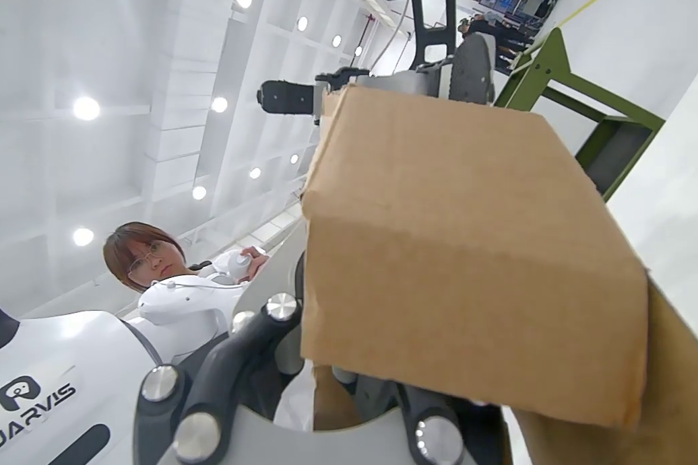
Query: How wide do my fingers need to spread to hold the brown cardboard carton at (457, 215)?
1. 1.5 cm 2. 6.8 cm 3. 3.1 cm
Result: 2
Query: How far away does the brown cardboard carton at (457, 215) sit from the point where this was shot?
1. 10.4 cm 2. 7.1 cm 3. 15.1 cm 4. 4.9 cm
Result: 2
